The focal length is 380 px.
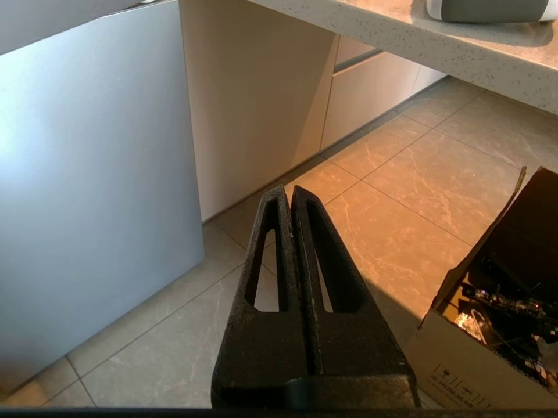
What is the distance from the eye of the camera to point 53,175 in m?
0.660

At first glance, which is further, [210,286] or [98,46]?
[210,286]

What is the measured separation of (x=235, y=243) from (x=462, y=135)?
1.209m

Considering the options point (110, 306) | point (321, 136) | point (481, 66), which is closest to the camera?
point (481, 66)

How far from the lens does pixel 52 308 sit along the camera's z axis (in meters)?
0.821

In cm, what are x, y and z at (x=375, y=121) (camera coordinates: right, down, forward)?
(45.5, -42.0, 181.4)

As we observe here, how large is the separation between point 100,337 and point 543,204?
1.244 meters

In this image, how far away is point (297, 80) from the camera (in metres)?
1.148

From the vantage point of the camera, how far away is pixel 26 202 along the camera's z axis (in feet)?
2.125

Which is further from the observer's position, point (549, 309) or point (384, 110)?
point (384, 110)

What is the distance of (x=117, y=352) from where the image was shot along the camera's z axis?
97.4cm

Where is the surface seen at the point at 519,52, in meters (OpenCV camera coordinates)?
(0.257, -0.168, 0.412)

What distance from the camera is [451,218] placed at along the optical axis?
139.3cm

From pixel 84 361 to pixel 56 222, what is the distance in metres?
0.449

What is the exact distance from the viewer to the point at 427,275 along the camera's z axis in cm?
121.2

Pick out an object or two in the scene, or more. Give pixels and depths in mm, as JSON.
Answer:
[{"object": "cardboard box", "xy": [535, 302], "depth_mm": 986}]

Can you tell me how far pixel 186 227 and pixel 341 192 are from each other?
2.196 feet

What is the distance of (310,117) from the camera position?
1314 millimetres
